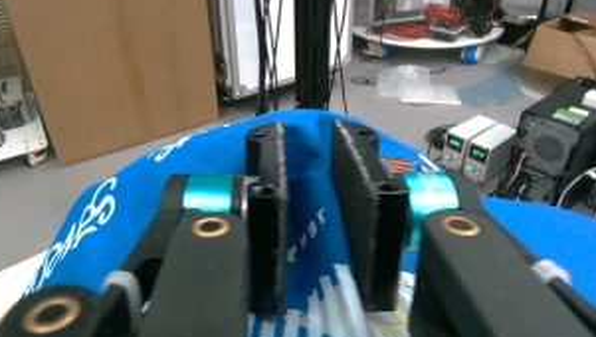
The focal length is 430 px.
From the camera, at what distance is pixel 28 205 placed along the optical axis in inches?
62.79

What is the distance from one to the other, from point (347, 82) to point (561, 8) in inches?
61.31

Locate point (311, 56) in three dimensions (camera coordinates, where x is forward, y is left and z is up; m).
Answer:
(1.296, -0.041, 0.340)

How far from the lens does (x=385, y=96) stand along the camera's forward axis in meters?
2.312

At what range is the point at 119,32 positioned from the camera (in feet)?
5.319

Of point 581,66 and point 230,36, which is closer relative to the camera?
point 230,36

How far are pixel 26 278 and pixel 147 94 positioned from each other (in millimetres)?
1488

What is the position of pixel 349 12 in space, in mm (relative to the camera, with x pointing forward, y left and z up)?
(2249, -269, 820)

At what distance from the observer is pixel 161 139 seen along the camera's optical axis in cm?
196.4

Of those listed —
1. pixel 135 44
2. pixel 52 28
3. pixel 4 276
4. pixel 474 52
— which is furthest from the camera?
pixel 474 52

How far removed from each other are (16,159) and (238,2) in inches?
47.93

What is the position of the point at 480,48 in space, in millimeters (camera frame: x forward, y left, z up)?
(2694, -1114, 739)

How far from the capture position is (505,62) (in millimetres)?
2693

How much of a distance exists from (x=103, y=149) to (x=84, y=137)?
105 millimetres

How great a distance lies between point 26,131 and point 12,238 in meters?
0.612

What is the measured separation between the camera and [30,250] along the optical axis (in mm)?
1411

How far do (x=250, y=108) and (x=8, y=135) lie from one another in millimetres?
1121

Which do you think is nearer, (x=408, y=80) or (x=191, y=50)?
(x=191, y=50)

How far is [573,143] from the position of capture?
4.207 ft

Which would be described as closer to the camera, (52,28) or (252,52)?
(52,28)

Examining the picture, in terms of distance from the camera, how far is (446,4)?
2803 mm

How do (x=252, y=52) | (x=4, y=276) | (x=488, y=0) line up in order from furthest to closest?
1. (x=488, y=0)
2. (x=252, y=52)
3. (x=4, y=276)

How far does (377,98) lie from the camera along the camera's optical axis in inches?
90.56
